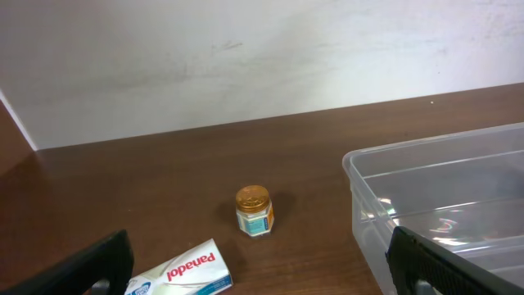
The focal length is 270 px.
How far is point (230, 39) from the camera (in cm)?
56.2
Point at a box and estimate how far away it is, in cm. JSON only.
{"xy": [193, 274], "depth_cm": 25.9}
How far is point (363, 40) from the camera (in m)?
0.571
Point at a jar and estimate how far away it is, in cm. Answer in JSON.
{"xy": [255, 217], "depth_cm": 30.8}
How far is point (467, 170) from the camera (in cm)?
28.7
